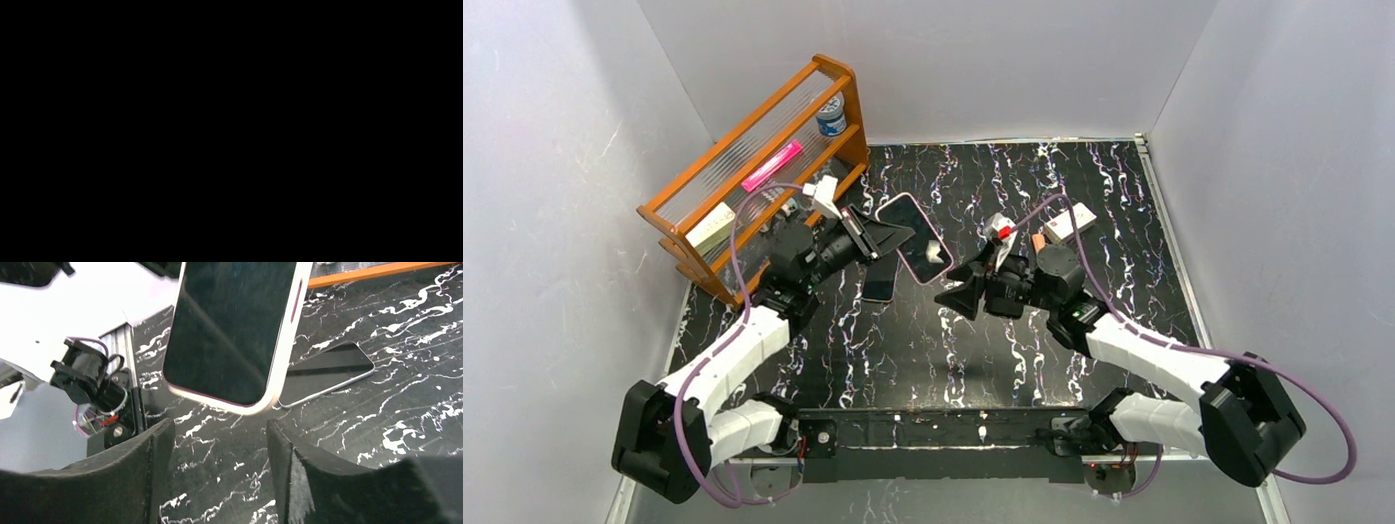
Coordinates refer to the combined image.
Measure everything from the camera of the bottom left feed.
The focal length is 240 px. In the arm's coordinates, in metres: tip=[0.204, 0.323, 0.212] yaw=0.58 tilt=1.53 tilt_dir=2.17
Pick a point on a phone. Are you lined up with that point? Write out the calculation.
Phone: at (229, 322)
Where the gripper would land if lowered vertically: (219, 423)
Offset right in the image: about 0.027 m
Offset up in the image: about 0.021 m
Image right, in the arm's axes = (cos(yaw), sin(yaw)) = (cos(0.58), sin(0.58)) = (0.836, 0.548)
Image up, in the arm's axes = (-sin(yaw), cos(yaw)) = (-0.548, 0.836)
Move = offset right * image right + offset up * image up = 0.027 * (0.836, 0.548) + 0.021 * (-0.548, 0.836) = (0.011, 0.032) m
New position = tip + move = (0.204, 0.323) + (0.011, 0.032) = (0.215, 0.355) m
Distance to move = sqrt(0.011^2 + 0.032^2) = 0.034 m
Lined up (within 0.02 m)? 0.034 >= 0.02, so no
